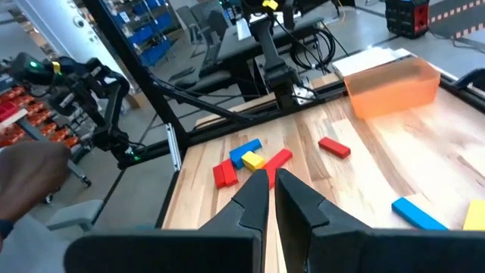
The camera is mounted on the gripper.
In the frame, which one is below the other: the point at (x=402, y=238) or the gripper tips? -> the point at (x=402, y=238)
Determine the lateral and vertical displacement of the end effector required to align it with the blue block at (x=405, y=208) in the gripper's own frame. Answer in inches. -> 9.4 inches right, 7.2 inches down
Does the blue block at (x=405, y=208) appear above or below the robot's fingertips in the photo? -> below
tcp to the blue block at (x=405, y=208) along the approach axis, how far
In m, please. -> around 0.225 metres
